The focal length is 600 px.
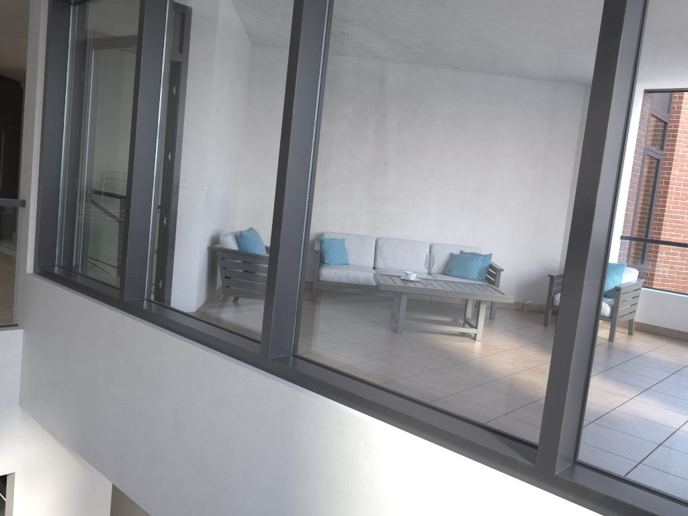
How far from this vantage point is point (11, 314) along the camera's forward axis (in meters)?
4.20

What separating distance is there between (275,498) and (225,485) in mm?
334

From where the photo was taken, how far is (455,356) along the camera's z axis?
2.03m

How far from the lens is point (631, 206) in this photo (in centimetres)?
165

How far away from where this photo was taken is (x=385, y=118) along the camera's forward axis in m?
2.23

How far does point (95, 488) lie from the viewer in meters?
4.76

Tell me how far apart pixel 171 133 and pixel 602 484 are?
2.61 meters

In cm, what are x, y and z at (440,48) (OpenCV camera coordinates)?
(33, -73, 207)

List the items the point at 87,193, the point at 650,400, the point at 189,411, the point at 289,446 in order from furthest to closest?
the point at 87,193 → the point at 189,411 → the point at 289,446 → the point at 650,400

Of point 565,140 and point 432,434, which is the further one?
point 432,434

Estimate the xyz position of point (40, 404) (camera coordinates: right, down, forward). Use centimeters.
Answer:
(-202, 97, 397)

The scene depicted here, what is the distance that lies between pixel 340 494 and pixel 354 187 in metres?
1.14

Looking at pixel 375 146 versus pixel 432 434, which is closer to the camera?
pixel 432 434

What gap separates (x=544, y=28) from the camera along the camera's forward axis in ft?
5.96

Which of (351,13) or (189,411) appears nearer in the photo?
(351,13)

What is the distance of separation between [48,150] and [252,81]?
2.07 meters

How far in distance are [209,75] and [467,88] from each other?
151cm

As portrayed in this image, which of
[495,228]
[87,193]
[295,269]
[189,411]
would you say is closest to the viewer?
[495,228]

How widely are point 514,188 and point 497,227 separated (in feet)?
0.44

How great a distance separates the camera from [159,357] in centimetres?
298

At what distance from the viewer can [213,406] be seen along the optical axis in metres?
2.67

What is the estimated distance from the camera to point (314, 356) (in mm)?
2481

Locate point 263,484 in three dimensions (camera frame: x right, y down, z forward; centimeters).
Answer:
(-33, 93, 245)
